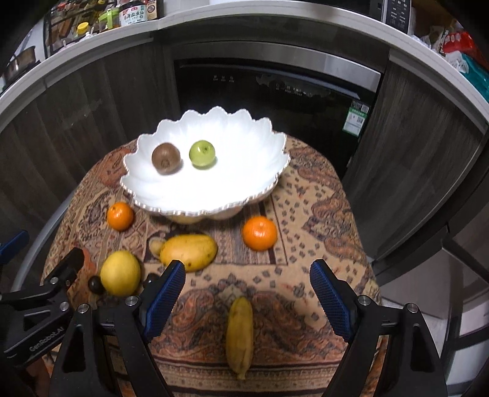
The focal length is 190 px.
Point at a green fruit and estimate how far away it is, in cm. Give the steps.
Location: (202, 152)
Endpoints: (188, 154), (215, 152)
Apparent size = sqrt((215 - 188)^2 + (154 - 152)^2) = 27 px
True size: about 4.7 cm
Distance from the camera = focal length * true size / apparent size = 190 * 4.7 / 27 = 33.1 cm
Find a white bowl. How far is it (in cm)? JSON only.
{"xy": [248, 167], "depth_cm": 34.0}
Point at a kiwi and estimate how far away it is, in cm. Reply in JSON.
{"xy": [165, 157], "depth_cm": 30.3}
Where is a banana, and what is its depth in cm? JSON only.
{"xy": [240, 320], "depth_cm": 17.9}
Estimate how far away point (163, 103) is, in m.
0.558
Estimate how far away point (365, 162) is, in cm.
41.6
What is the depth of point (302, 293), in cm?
21.8
